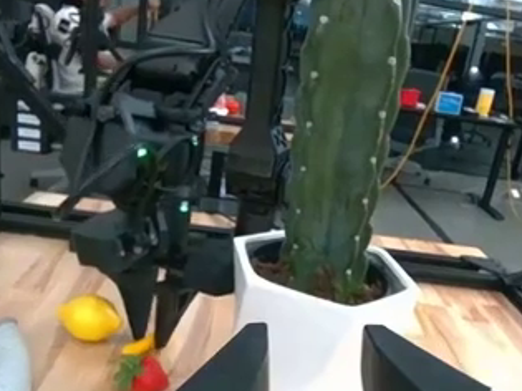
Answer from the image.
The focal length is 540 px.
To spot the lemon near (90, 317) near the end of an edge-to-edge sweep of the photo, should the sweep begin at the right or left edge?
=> right
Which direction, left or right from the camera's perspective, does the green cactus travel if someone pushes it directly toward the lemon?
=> left
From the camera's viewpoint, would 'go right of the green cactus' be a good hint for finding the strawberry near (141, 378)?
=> no
